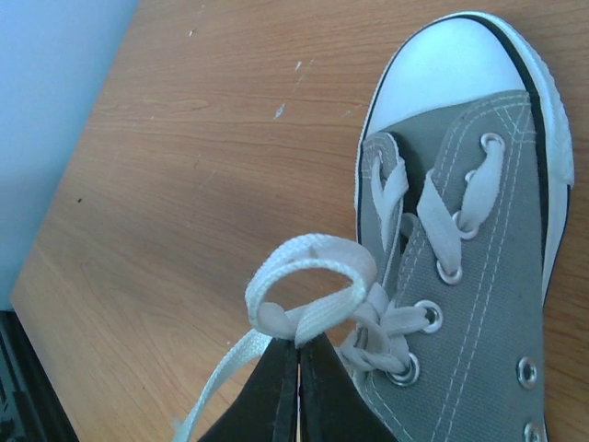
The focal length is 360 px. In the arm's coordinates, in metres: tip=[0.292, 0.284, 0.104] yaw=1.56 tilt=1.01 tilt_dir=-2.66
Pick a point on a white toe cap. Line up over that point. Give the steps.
White toe cap: pixel (453, 63)
Where the gripper would land: (349, 352)
Error right in the image ≈ 0.043 m
Error up in the image ≈ 0.112 m
Image right, in the arm's axes = (cos(yaw), sin(yaw)) = (cos(1.56), sin(1.56)) = (0.011, 1.000)
Image up, in the arm's axes = (-sin(yaw), cos(yaw)) = (-1.000, 0.011)
Move = error right × image right + error up × image up = 0.043 × (0.011, 1.000) + 0.112 × (-1.000, 0.011) = (-0.112, 0.044) m
Target = tip + move = (0.292, 0.284) + (-0.112, 0.044) = (0.180, 0.328) m
Length of the move = √((-0.112)² + 0.044²) = 0.120 m
Lined up before moving (within 0.02 m)? 0.120 ≥ 0.02, so no
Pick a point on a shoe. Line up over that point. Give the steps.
Shoe: pixel (467, 103)
Where the gripper would land: (349, 352)
Error right in the image ≈ 0.045 m
Error up in the image ≈ 0.090 m
Image right, in the arm's axes = (cos(yaw), sin(yaw)) = (cos(1.56), sin(1.56)) = (0.011, 1.000)
Image up, in the arm's axes = (-sin(yaw), cos(yaw)) = (-1.000, 0.011)
Move = error right × image right + error up × image up = 0.045 × (0.011, 1.000) + 0.090 × (-1.000, 0.011) = (-0.090, 0.046) m
Target = tip + move = (0.292, 0.284) + (-0.090, 0.046) = (0.202, 0.330) m
Length of the move = √((-0.090)² + 0.046²) = 0.101 m
Lined up before moving (within 0.02 m)? 0.101 ≥ 0.02, so no
